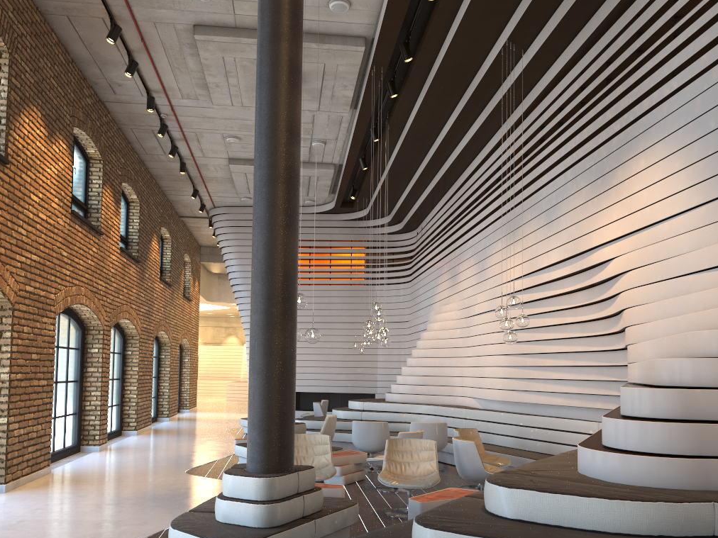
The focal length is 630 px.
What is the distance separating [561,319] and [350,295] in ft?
32.4

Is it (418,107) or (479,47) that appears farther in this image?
(418,107)

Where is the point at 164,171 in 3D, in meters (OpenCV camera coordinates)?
(-4.56, -2.28, 14.99)

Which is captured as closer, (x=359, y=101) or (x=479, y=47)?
(x=479, y=47)

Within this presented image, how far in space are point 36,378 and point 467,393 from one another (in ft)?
22.8

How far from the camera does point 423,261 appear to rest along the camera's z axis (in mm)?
15342

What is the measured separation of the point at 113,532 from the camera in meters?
5.44

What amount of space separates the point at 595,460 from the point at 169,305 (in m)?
15.6

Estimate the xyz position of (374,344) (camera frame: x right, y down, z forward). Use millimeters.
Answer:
(425, 2111, 17288)

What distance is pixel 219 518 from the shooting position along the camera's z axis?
4.51m

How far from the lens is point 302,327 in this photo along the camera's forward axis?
17661 millimetres

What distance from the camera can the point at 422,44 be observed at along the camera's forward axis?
889 centimetres

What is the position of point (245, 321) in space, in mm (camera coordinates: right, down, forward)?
(-3290, 1517, 17983)

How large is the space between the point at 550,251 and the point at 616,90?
208 centimetres

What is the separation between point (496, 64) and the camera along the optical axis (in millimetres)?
8639

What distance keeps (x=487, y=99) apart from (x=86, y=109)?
20.8ft

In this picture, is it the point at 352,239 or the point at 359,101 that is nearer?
the point at 359,101

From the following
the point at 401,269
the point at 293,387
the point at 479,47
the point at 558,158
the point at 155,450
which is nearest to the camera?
the point at 293,387

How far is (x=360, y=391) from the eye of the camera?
17.1 m

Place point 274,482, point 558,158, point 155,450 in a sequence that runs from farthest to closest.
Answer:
1. point 155,450
2. point 558,158
3. point 274,482

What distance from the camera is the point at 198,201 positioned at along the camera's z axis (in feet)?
57.7

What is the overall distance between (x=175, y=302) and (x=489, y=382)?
1147cm

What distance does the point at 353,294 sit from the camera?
17.6 metres
